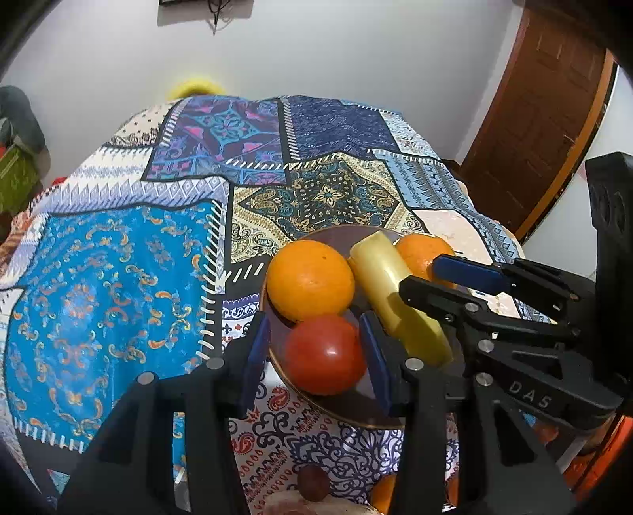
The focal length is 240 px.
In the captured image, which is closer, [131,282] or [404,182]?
[131,282]

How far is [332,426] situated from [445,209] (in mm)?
333

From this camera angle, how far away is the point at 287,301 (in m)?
0.15

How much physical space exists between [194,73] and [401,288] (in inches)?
46.45

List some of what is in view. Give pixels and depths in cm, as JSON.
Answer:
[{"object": "patchwork-patterned tablecloth", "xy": [119, 277], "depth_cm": 14.8}]

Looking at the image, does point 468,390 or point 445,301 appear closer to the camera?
point 468,390

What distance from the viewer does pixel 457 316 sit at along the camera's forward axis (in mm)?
96

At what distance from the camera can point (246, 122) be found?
1.168 ft

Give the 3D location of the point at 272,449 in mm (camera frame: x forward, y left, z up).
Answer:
(114, 28, -121)

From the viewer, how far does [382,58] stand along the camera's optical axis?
0.97 m

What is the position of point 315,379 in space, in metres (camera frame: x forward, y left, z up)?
(0.105, 0.001, -0.059)

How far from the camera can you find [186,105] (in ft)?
1.04

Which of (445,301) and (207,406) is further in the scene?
(445,301)

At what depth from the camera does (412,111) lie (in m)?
1.33

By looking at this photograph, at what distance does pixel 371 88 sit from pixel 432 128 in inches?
26.74

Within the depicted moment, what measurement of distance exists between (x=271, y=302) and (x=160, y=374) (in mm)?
101

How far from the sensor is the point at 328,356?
10.3 centimetres

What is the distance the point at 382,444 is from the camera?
128 mm
